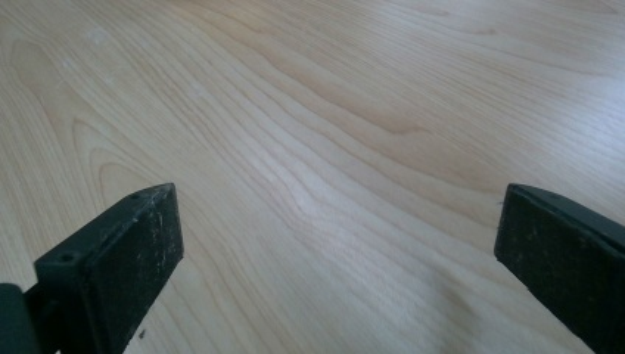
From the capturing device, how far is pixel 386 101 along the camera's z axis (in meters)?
0.174

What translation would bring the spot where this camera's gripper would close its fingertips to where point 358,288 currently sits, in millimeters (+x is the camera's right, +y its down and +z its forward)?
(9, 35, 8)

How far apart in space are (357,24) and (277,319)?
0.192 m

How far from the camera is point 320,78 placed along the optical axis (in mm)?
191

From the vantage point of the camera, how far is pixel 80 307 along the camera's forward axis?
57mm

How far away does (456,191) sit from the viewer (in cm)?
13.9

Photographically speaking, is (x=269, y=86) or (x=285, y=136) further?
(x=269, y=86)

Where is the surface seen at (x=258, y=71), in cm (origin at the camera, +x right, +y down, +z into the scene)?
(-3.3, -6.6, 20.0)

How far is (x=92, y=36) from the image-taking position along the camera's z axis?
246 millimetres

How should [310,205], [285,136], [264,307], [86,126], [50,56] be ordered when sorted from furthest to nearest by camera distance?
[50,56] → [86,126] → [285,136] → [310,205] → [264,307]

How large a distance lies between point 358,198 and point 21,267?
0.151 metres

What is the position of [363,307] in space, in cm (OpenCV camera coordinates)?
(1.9, 4.8, 11.6)

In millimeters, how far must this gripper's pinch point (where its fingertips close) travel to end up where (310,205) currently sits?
32

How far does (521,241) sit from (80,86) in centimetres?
25.6

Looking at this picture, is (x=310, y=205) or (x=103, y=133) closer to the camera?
(x=310, y=205)

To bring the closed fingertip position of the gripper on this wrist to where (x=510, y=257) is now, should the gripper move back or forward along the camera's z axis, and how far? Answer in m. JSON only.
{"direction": "back", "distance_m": 0.024}

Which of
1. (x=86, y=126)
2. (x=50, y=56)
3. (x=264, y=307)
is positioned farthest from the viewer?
(x=50, y=56)

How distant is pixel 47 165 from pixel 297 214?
0.468 ft

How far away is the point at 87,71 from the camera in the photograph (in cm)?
21.9

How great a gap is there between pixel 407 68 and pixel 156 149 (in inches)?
5.85

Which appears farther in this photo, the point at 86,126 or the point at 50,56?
the point at 50,56

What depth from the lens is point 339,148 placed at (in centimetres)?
15.9

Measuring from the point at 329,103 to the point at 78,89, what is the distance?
0.547 ft

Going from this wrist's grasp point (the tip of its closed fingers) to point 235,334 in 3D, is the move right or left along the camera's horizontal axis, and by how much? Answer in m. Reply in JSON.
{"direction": "left", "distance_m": 0.037}

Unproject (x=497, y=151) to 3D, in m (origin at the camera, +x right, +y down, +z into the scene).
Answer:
(0.086, -0.012, 0.148)

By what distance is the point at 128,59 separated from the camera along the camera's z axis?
0.222m

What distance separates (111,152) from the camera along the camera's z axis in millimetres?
173
